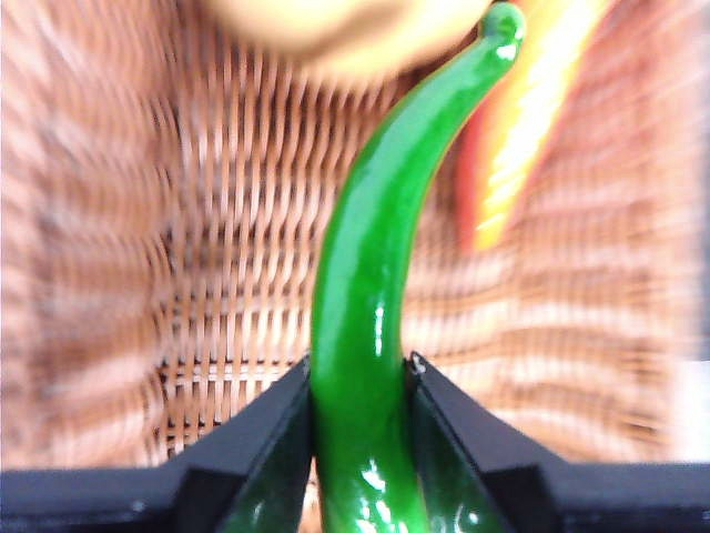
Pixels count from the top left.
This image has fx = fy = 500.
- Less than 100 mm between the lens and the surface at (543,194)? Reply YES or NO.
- NO.
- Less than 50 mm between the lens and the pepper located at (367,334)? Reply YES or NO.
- NO.
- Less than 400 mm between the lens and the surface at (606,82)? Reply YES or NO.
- YES.
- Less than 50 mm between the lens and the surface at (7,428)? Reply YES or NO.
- NO.
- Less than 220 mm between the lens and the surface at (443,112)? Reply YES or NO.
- YES.
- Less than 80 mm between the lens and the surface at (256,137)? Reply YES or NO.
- NO.
